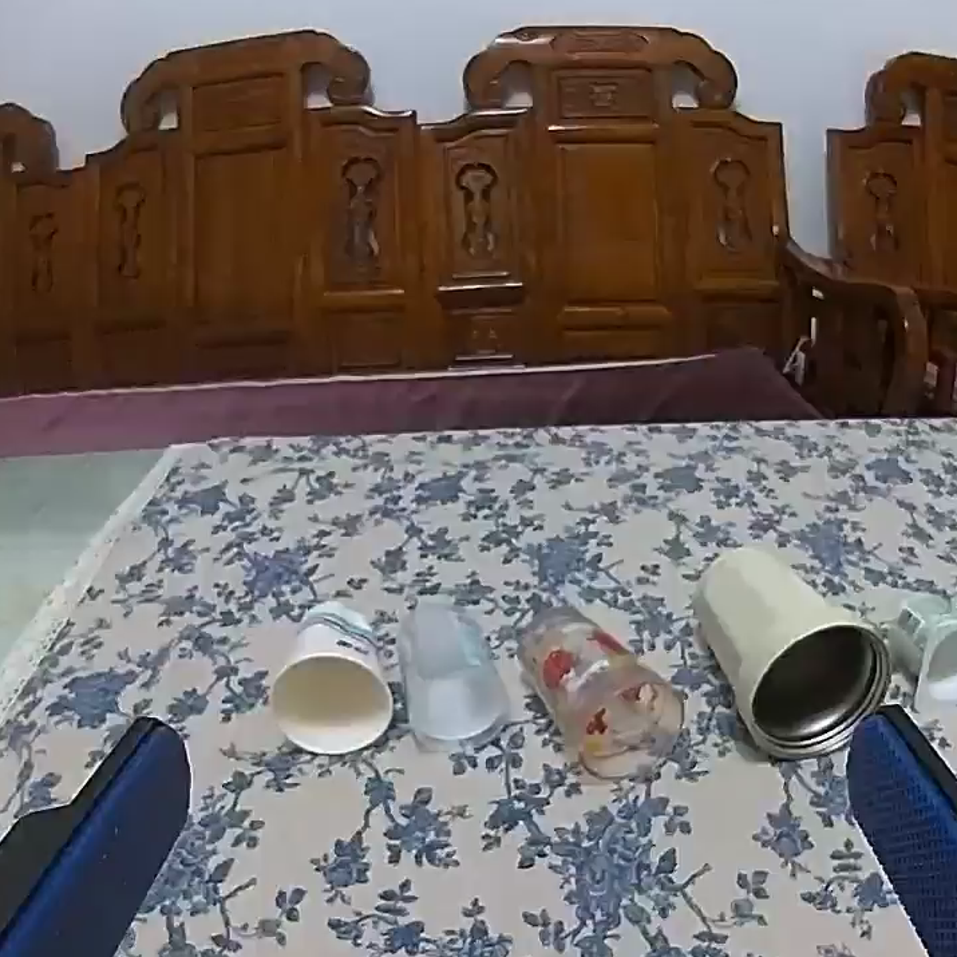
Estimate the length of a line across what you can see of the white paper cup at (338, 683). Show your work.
Real span ≈ 6.7 cm
Edges: (289, 658), (392, 712)
Apparent span = √((392 - 289)² + (712 - 658)²) = 116 px
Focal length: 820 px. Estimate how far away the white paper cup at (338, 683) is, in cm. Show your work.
Distance from the camera = focal length · real span / apparent span = 820 · 6.7 / 116 = 47.4 cm
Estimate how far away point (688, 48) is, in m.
1.40
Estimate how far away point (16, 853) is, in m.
0.07
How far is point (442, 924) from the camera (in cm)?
35.5
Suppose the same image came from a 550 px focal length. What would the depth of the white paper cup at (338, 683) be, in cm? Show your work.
Distance from the camera = focal length · real span / apparent span = 550 · 6.7 / 116 = 31.8 cm
